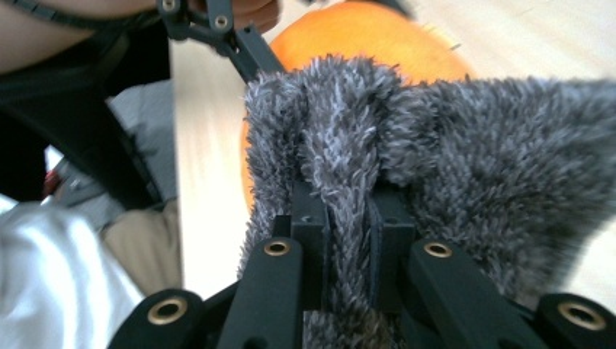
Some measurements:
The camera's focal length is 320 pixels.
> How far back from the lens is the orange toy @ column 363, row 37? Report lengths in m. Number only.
0.154
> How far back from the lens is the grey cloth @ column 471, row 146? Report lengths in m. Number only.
0.078
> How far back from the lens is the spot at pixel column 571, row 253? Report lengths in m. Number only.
0.089
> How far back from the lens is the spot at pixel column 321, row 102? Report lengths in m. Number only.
0.075
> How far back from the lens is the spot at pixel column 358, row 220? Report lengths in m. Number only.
0.075
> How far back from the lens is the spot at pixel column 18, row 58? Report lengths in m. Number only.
0.282
